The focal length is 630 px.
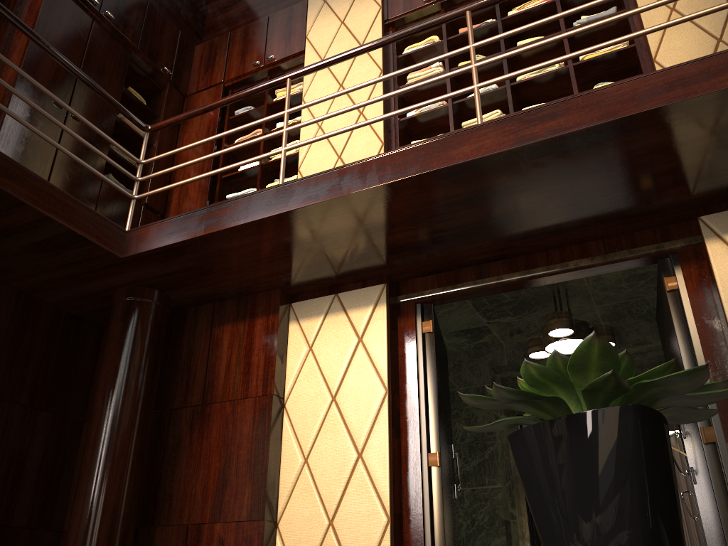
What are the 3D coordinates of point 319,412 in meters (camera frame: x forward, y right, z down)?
(3.19, -0.22, 0.71)

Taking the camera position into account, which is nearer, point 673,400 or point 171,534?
point 673,400

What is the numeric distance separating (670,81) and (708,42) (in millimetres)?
1107

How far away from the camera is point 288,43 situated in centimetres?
468

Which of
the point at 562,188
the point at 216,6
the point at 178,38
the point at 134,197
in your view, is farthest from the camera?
the point at 216,6

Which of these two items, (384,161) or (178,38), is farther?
(178,38)

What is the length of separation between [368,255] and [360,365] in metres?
0.56

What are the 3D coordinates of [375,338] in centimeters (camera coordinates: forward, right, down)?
(323, 6, 34)

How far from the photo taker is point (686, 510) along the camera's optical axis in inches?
156

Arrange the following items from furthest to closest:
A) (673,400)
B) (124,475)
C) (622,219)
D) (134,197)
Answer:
(134,197)
(124,475)
(622,219)
(673,400)

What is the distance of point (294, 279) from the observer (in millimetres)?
3434

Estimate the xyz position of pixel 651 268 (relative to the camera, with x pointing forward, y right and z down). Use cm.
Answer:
(353, 161, -3)

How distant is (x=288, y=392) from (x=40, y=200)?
4.96 feet

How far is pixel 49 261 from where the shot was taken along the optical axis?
3256mm

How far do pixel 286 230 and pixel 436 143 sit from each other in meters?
0.83

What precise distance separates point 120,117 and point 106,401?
84.6 inches

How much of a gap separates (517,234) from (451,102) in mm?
1192

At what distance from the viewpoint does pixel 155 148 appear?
4.55 m

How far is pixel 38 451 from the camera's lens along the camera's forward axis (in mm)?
3468

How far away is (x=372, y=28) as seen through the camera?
425 cm

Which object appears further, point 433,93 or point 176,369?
point 433,93

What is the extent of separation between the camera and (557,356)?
0.57 meters
